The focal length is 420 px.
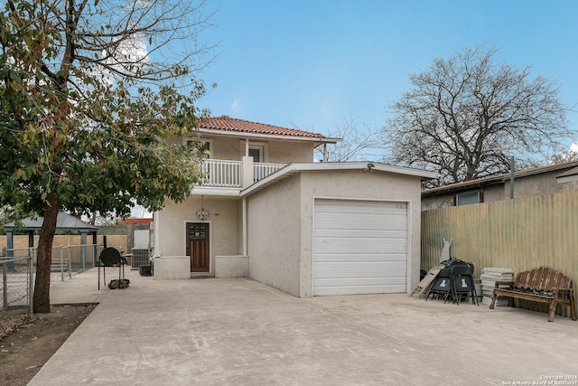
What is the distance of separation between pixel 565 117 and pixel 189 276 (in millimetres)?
18598

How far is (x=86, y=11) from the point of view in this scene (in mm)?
8039

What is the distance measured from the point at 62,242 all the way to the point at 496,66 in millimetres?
25776

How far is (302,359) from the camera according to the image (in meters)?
5.09

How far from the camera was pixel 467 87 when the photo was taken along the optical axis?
22719 mm

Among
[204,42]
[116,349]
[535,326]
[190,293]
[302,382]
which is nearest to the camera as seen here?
[302,382]

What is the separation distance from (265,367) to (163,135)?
524 centimetres

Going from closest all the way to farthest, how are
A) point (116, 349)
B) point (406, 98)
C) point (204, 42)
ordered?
1. point (116, 349)
2. point (204, 42)
3. point (406, 98)

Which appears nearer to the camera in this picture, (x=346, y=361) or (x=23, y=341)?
(x=346, y=361)

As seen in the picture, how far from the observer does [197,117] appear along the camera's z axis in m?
9.38

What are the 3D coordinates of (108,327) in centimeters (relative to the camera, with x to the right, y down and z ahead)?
(-301, 225, 695)

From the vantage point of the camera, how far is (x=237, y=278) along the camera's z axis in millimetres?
14625

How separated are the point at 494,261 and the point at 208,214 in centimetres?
1059

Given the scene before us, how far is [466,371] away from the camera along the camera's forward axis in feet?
15.0

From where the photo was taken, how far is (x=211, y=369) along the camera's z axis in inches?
187

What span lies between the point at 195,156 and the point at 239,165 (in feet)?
22.1

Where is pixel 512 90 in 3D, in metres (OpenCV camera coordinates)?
(11.53, -5.27, 21.47)

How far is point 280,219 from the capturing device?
38.3 feet

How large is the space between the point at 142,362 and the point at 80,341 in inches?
63.8

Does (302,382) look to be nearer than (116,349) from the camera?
Yes

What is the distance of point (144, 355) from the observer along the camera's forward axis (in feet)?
17.4

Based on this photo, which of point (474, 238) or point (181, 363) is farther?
point (474, 238)

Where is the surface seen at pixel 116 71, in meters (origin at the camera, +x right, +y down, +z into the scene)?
(-3.67, -2.58, 8.87)
